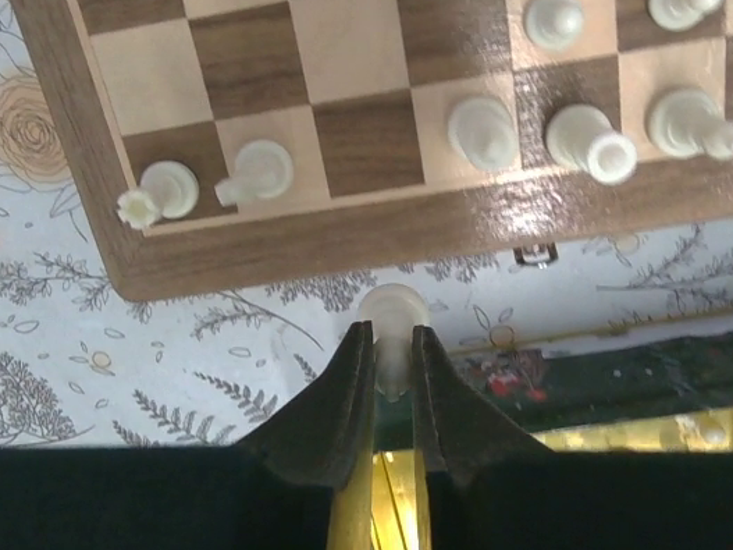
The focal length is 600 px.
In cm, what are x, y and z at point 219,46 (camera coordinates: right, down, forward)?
(-4.3, -6.8, 17.8)

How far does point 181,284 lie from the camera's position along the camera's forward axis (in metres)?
0.209

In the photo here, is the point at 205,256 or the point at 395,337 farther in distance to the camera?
the point at 205,256

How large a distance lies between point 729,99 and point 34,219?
9.61 inches

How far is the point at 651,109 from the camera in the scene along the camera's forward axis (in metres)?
0.172

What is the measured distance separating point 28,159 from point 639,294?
0.232 m

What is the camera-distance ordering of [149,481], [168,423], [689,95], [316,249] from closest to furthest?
[149,481] < [689,95] < [316,249] < [168,423]

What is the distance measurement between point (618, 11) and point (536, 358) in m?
0.120

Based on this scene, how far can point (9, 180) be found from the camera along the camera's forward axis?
229mm

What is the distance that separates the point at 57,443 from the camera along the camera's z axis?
0.890ft

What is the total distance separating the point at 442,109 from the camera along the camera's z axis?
17.9 cm

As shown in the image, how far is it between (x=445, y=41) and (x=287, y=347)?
132mm

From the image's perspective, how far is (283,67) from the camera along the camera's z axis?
17.9 cm

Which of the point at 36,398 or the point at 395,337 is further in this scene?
the point at 36,398

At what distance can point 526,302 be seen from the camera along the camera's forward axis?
0.225 m

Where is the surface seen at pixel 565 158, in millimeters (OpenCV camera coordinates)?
(59, -34, 172)

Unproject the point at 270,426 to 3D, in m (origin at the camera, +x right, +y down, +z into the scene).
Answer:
(-0.013, 0.021, 0.085)

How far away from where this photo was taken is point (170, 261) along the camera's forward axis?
8.12 inches

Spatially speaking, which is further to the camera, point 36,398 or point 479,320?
point 36,398

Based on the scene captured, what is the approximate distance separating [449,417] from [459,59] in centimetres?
12.1

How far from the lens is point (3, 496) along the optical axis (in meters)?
0.033

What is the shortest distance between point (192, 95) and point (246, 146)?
0.023m

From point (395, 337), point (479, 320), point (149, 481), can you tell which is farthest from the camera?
point (479, 320)
